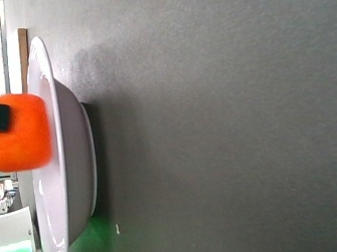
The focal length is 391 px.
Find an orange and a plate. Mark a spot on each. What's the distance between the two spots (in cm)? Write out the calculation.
Orange: at (17, 131), depth ≈ 31.9 cm
Plate: at (76, 161), depth ≈ 27.2 cm
Gap in the image plane ≈ 6.1 cm
Depth gap = 31.9 − 27.2 = 4.7 cm
Total distance = √(gap in the image plane² + depth gap²) = √(6.1² + 4.7²) = 7.7 cm
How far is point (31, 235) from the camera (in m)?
0.867
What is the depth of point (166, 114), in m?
0.180
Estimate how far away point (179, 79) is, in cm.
16.4
